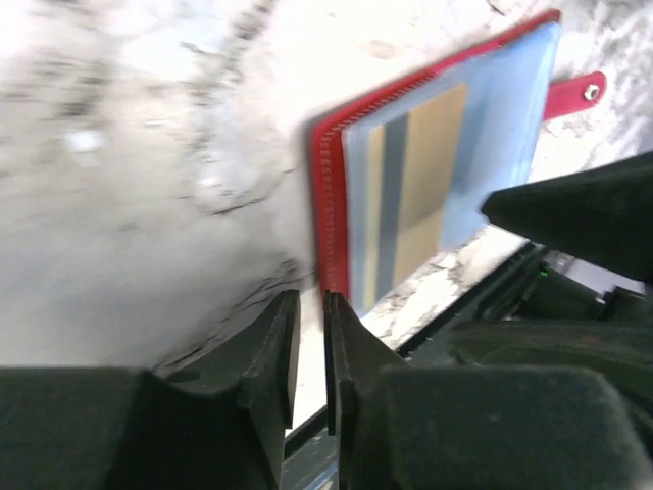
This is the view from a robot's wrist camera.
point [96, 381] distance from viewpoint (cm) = 3
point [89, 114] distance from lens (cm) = 8
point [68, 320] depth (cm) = 10
